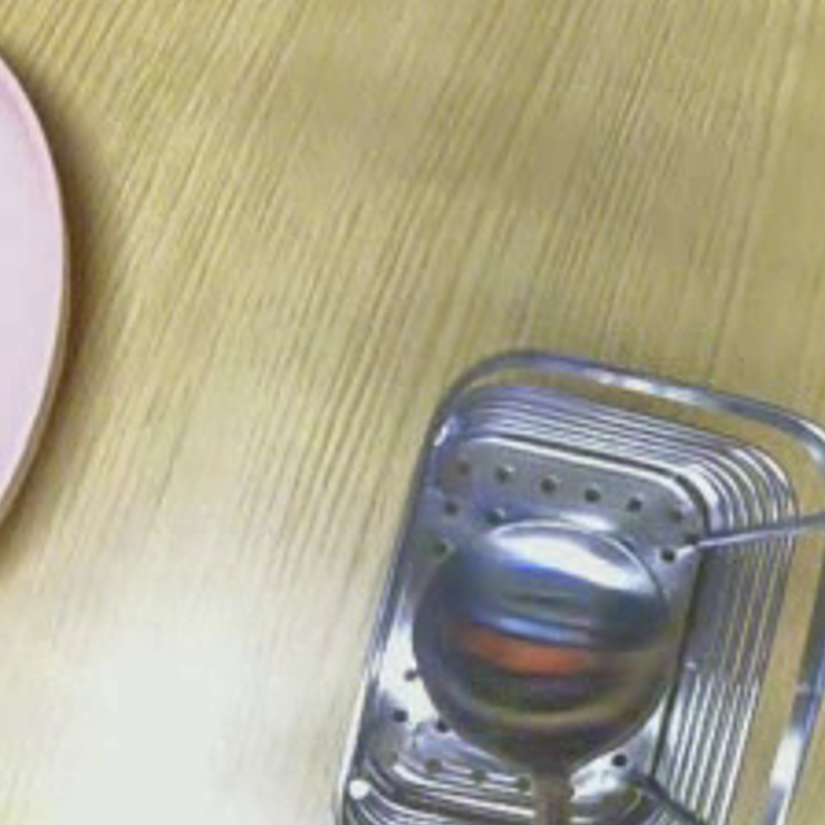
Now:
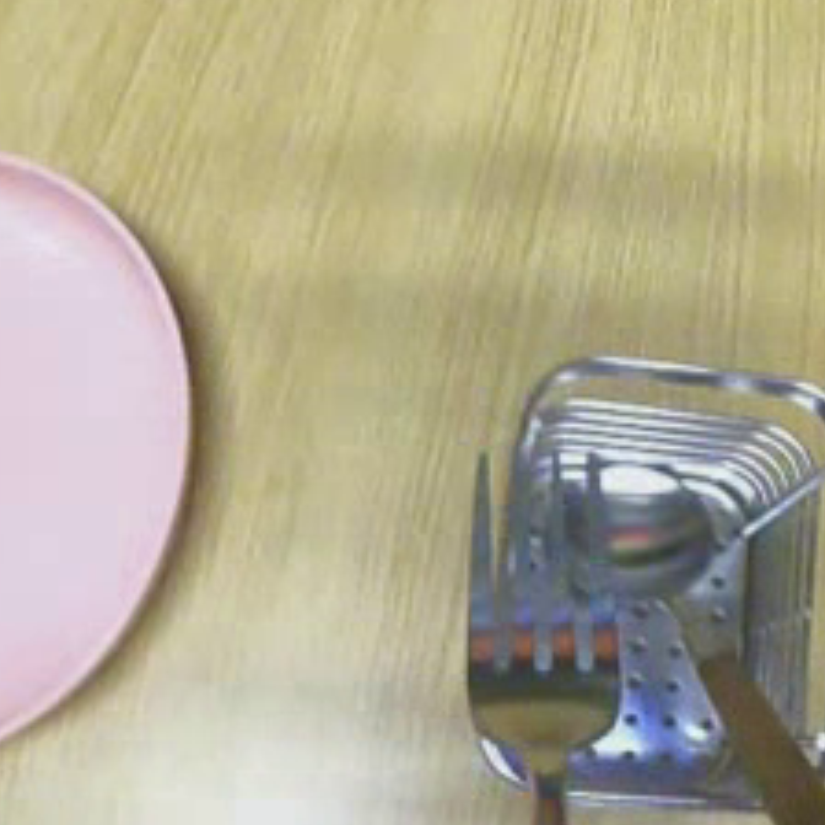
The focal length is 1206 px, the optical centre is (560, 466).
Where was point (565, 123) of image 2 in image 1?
[570, 17]
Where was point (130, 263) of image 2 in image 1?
[16, 120]
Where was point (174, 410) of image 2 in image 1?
[48, 295]
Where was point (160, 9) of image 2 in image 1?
out of view
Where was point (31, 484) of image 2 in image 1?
out of view
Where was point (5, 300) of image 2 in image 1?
out of view
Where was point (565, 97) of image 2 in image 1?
out of view
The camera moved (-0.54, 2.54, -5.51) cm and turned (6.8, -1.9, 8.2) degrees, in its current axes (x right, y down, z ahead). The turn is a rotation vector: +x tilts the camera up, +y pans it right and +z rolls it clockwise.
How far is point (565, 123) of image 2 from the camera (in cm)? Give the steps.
In image 1: (570, 17)
Lens distortion: too large to triangulate
Depth ~ 37.6 cm
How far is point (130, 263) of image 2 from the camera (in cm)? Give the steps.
In image 1: (16, 120)
Lens distortion: too large to triangulate
Depth ~ 32.9 cm
